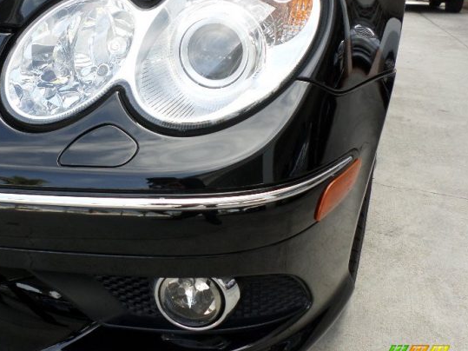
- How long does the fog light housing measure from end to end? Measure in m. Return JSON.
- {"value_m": 0.12}
